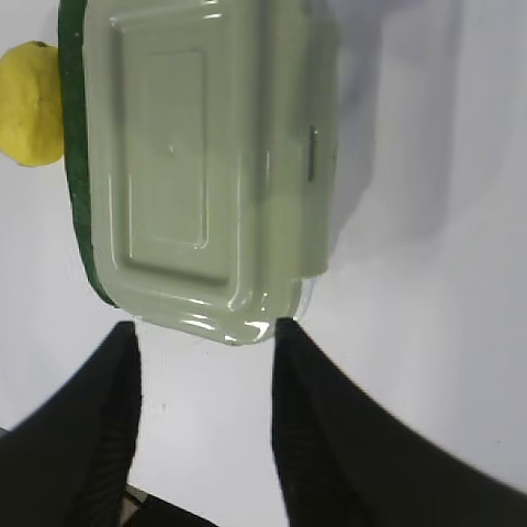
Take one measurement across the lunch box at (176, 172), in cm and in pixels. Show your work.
True size ≈ 10.6 cm
Edge pixels: (88, 172), (335, 172)
Size in the image = 335 − 88 = 247 px
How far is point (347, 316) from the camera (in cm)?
24.6
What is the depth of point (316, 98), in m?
0.189
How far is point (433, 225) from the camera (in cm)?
21.7
